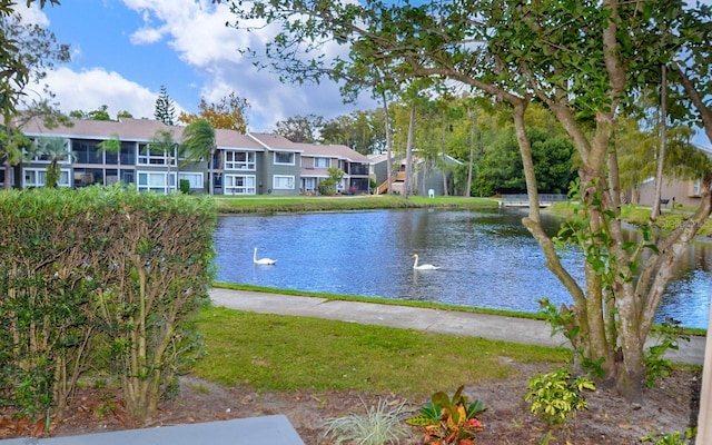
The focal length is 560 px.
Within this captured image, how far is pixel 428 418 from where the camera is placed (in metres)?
3.38

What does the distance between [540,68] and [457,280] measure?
9.45m

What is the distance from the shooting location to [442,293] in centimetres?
1188

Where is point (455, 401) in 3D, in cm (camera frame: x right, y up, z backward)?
(61, -110, -344)

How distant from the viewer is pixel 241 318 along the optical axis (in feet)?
22.7

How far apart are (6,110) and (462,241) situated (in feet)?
61.7

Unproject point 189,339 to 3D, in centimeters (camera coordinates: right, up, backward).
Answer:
(-113, -80, -380)

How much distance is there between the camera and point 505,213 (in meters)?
39.5

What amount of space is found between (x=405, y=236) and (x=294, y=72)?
18.9m

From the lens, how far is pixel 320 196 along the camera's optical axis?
169 ft

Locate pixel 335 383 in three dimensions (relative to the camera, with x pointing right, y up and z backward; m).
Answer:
(-0.17, -1.31, -4.54)

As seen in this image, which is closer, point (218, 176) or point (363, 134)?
point (218, 176)

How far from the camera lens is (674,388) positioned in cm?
446

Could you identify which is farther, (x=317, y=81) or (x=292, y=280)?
(x=292, y=280)

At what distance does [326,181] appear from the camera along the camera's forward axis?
53.2 metres

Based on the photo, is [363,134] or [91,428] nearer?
[91,428]

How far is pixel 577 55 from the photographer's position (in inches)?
162

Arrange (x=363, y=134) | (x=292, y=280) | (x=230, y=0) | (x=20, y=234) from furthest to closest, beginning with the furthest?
(x=363, y=134)
(x=292, y=280)
(x=230, y=0)
(x=20, y=234)

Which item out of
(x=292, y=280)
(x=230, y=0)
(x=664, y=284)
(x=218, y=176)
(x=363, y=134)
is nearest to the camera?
(x=664, y=284)

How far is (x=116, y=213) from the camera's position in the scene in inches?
136

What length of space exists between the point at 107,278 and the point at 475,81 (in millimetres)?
3245

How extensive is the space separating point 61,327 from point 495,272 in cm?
1280

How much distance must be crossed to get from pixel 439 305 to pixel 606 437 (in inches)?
189
